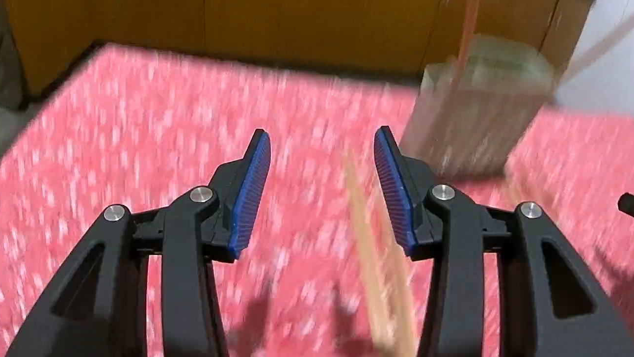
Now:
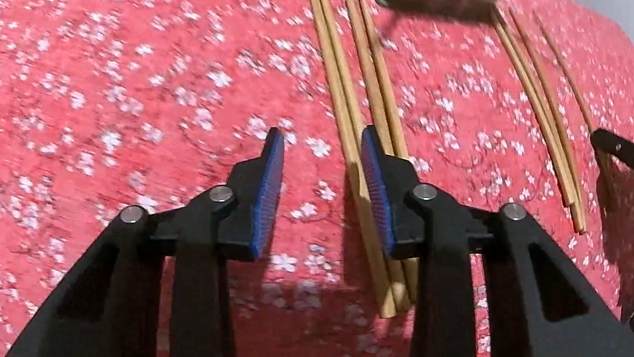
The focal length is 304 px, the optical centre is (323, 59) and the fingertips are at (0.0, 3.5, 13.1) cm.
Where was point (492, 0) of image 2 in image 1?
[504, 157]
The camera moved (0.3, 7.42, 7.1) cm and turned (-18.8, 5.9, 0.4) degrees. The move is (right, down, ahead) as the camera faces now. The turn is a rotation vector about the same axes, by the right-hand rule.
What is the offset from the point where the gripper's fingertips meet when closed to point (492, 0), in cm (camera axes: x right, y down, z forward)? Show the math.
In image 1: (504, 157)
Lens distortion: too large to triangulate
Depth ~ 26.2 cm
Right of the camera ~ 16.7 cm
Down from the camera ~ -5.8 cm
From the fingertips = (right, down, depth) - fingertips = (16.7, -5.8, 26.2) - (0.0, 3.5, 13.1) = (16.7, -9.3, 13.1) cm
Would the fingertips close on that exact spot? no
